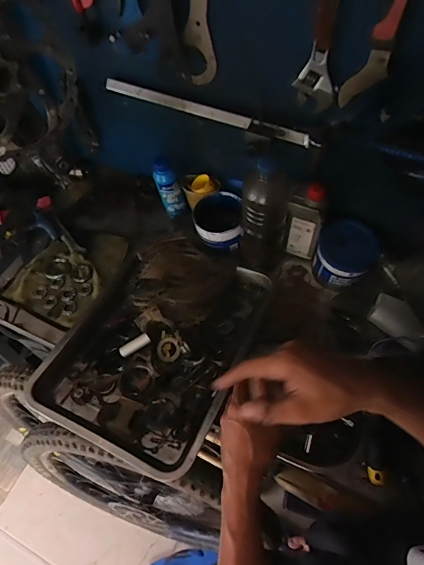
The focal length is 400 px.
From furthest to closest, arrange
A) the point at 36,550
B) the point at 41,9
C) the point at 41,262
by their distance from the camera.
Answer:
the point at 36,550, the point at 41,262, the point at 41,9

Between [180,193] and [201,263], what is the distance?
0.18m

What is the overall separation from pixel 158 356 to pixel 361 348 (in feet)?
1.13

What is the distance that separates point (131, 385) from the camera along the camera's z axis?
672 mm

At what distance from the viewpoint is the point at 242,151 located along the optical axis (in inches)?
25.17

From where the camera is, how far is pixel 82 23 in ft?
2.08

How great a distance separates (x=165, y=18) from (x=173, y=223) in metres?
0.40

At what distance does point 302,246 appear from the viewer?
30.28 inches

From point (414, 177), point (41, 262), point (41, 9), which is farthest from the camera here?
point (41, 262)

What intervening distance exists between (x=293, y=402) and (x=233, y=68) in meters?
0.49

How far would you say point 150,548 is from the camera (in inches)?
50.54

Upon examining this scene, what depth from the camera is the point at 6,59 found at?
48.5 cm

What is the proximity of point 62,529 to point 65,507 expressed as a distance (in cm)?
6.7

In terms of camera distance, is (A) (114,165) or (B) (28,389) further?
(A) (114,165)

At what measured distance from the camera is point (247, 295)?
76.1cm

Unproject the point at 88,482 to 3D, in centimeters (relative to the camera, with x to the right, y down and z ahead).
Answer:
(-36.8, 59.9, 120.6)

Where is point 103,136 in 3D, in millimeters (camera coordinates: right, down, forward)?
(-234, -315, 873)

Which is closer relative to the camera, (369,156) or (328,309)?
(369,156)

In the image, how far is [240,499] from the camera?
453 millimetres

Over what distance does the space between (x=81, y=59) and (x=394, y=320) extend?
72.0 cm

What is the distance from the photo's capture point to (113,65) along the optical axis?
2.333 feet

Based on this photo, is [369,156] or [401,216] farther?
[401,216]

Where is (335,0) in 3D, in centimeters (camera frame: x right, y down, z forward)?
(14.5, -33.0, 47.3)
